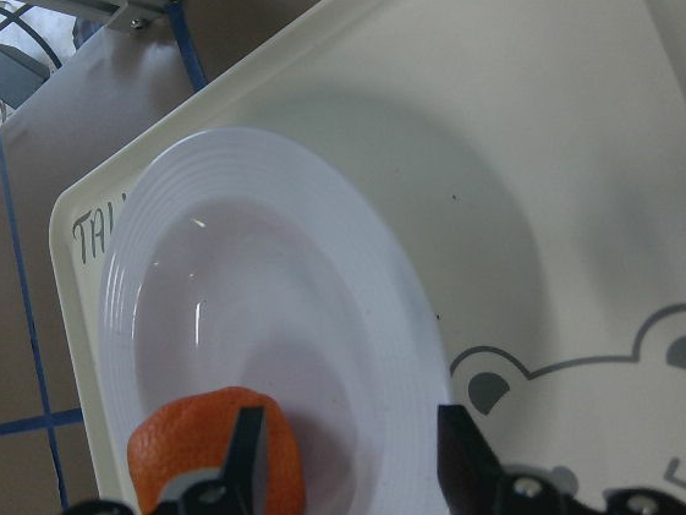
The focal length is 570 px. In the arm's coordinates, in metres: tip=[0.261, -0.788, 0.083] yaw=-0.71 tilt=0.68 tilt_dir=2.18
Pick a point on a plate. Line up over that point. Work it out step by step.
Plate: pixel (254, 275)
Where the gripper would land: (430, 400)
Error right in the picture ≈ -0.096 m
Error up in the picture ≈ 0.044 m
Picture right, in the arm's axes = (cos(yaw), sin(yaw)) = (cos(-0.71), sin(-0.71)) = (0.758, -0.652)
Picture up, in the arm's axes = (-sin(yaw), cos(yaw)) = (0.652, 0.758)
Move = error right × picture right + error up × picture up = -0.096 × (0.758, -0.652) + 0.044 × (0.652, 0.758) = (-0.044, 0.096) m
Target = tip + move = (0.261, -0.788) + (-0.044, 0.096) = (0.217, -0.692) m
Length of the move = √((-0.044)² + 0.096²) = 0.106 m
Lined up before the move (within 0.02 m)? 0.106 ≥ 0.02, so no
